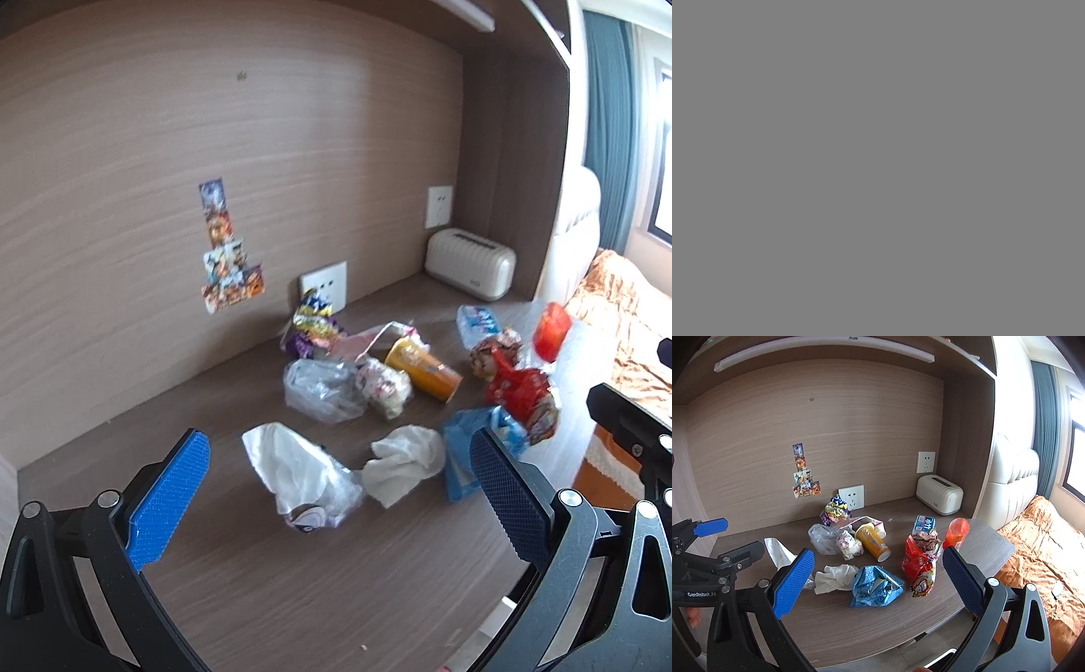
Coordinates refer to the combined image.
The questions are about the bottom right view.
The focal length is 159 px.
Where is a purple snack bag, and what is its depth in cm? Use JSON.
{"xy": [835, 512], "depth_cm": 43.2}
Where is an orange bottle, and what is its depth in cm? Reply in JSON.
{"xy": [956, 532], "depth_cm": 29.2}
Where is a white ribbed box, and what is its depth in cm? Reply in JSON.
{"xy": [939, 495], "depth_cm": 49.6}
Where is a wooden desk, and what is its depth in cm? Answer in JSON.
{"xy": [853, 620], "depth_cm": 22.3}
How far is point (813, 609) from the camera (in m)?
0.23
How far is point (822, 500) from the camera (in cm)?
48.0
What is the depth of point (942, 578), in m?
0.30
